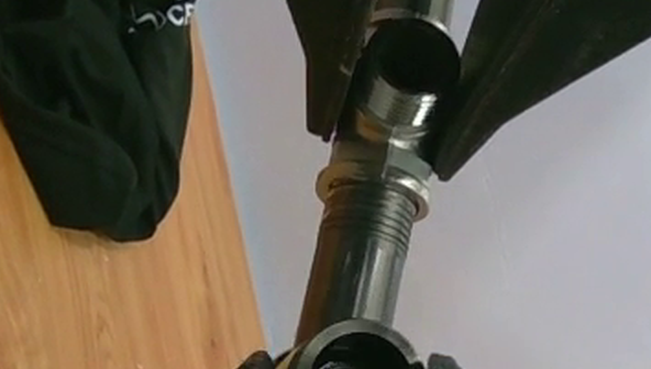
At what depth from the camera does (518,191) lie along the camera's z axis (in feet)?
2.41

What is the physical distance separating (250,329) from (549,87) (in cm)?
58.5

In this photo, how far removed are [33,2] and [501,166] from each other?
1.507 ft

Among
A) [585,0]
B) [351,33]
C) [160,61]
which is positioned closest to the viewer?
[585,0]

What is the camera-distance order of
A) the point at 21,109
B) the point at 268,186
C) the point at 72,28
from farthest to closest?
the point at 268,186, the point at 72,28, the point at 21,109

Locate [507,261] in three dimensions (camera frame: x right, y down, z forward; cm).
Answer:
(17.1, 7.2, 72.9)

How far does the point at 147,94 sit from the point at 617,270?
1.528 ft

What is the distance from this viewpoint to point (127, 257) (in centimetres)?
47.7

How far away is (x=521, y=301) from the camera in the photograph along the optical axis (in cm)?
72.3

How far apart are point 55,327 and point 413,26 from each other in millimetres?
275

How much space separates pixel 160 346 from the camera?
1.611 ft

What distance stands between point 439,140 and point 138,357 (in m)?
0.33

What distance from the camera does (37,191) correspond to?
1.285 ft

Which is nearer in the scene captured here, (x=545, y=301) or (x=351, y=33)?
(x=351, y=33)

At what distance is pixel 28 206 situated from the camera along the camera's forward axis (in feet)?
1.26

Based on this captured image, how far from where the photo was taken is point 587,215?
0.72 metres

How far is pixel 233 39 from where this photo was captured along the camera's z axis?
0.79m

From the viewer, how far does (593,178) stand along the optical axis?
72.7cm

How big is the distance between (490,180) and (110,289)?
40.9 cm

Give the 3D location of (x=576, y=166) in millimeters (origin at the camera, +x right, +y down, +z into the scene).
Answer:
(237, -17, 731)

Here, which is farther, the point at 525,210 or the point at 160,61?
the point at 525,210

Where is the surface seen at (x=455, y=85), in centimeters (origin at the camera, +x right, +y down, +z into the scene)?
(2.7, -2.0, 16.2)
